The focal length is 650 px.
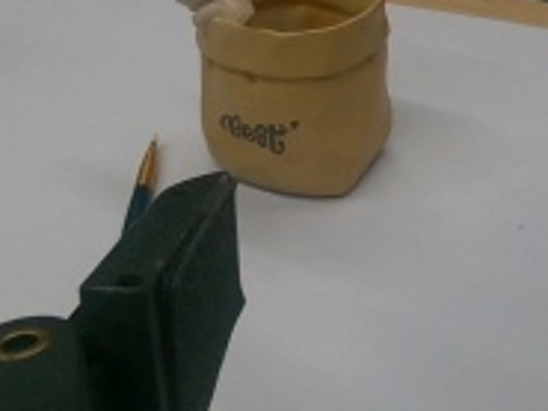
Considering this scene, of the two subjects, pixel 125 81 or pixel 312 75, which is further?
pixel 125 81

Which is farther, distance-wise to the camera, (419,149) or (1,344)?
(419,149)

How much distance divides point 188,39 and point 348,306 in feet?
0.852

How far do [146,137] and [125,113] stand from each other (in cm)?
3.1

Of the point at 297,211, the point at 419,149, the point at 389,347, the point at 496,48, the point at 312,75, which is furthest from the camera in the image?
the point at 496,48

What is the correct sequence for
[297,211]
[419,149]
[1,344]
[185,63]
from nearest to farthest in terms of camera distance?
[1,344] < [297,211] < [419,149] < [185,63]

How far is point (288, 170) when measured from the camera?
0.268 m

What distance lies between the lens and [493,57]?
365mm

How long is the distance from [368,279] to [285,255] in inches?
1.39

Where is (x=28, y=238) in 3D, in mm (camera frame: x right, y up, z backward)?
(-101, -13, -286)

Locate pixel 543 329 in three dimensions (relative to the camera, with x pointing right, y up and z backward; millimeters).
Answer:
(92, -42, -209)

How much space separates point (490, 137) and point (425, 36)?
4.86 inches

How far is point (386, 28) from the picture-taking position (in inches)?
10.03

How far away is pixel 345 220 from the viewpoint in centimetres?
26.7

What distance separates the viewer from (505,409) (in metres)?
0.189

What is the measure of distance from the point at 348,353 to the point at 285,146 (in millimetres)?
89

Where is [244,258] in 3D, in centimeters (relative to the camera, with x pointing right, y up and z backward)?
(-1.1, -2.1, -25.8)

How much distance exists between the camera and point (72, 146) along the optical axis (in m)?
0.341

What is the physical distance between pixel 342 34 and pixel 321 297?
97 mm

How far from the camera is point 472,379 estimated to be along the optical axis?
198mm

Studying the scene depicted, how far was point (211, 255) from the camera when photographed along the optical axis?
89mm

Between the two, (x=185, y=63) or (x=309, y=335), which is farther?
(x=185, y=63)

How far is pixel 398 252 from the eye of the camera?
0.248 meters
